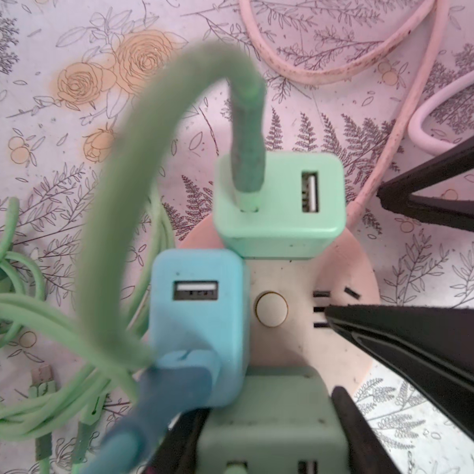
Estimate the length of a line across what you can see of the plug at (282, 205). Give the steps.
Actual size: about 3.8 cm
Edge pixels: (213, 205), (345, 205)
Apparent size = 345 - 213 = 132 px
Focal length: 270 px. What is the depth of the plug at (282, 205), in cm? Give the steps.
Distance = focal length * actual size / apparent size = 270 * 3.8 / 132 = 7.8 cm
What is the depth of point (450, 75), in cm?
16.8
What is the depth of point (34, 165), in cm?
15.0
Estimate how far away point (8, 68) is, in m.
0.157
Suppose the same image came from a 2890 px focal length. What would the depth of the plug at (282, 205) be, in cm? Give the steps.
Distance = focal length * actual size / apparent size = 2890 * 3.8 / 132 = 83.2 cm
